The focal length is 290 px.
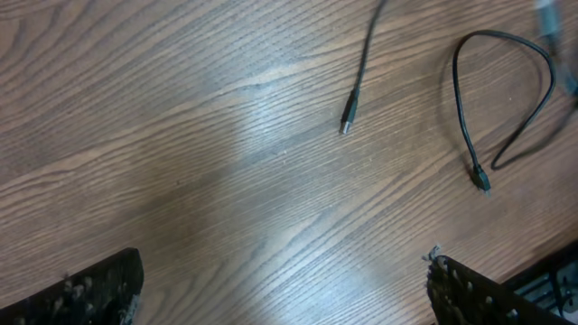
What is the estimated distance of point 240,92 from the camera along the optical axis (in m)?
0.294

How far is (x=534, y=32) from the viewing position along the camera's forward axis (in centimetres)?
35.0

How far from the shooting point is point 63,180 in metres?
0.273

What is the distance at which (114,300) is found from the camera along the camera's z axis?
81mm

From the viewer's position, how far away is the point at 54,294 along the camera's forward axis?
6.2cm

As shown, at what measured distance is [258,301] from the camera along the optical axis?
325 millimetres

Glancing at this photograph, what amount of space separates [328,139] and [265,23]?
0.134 m

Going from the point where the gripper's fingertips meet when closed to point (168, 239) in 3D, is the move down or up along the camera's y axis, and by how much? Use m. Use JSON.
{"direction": "down", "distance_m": 0.045}

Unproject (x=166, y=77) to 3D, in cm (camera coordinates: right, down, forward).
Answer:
(-11.8, -8.2, 27.9)

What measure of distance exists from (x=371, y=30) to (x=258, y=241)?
10.10 inches

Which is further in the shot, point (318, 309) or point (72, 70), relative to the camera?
point (318, 309)

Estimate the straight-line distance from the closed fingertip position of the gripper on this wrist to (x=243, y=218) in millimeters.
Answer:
222

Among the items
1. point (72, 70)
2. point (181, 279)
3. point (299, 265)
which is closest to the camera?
point (72, 70)

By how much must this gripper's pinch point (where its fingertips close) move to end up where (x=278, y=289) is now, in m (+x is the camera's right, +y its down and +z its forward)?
(-0.012, 0.108, 0.233)

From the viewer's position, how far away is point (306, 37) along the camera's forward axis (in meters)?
0.299

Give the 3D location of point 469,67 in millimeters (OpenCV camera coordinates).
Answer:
(208, -111, 339)

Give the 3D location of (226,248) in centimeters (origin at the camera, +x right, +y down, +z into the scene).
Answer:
(-6.8, 9.1, 31.1)

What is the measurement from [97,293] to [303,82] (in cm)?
26.7

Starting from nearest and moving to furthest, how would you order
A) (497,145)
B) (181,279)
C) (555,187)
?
(181,279) < (497,145) < (555,187)

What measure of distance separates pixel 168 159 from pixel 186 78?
0.266 feet

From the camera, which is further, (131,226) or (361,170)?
(361,170)

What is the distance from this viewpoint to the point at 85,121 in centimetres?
27.1

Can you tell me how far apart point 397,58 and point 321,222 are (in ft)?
0.655

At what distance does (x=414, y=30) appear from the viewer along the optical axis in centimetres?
32.1

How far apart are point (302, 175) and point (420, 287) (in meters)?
0.211

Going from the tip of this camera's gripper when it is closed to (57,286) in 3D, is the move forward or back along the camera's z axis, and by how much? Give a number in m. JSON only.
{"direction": "back", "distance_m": 0.030}

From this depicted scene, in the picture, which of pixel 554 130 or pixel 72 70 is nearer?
pixel 72 70
